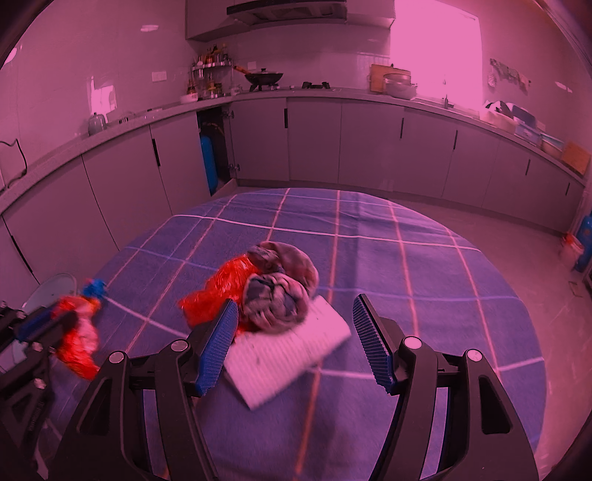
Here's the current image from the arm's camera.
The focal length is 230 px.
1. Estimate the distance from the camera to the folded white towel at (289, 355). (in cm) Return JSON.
{"estimate_cm": 15.7}
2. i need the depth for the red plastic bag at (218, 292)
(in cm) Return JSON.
{"estimate_cm": 17.3}
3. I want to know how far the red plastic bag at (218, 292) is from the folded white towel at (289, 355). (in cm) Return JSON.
{"estimate_cm": 7.4}
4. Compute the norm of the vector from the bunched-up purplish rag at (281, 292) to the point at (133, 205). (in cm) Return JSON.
{"estimate_cm": 100.7}
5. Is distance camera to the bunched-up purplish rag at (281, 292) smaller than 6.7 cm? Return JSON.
{"estimate": false}
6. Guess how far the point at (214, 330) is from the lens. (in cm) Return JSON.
{"estimate_cm": 8.7}
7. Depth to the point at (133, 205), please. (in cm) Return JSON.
{"estimate_cm": 84.3}
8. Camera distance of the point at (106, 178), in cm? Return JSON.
{"estimate_cm": 66.1}
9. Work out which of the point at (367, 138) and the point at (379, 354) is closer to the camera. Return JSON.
{"estimate": "point at (379, 354)"}
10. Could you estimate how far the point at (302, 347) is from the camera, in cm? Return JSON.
{"estimate_cm": 16.3}
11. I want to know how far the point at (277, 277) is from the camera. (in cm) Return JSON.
{"estimate_cm": 17.2}
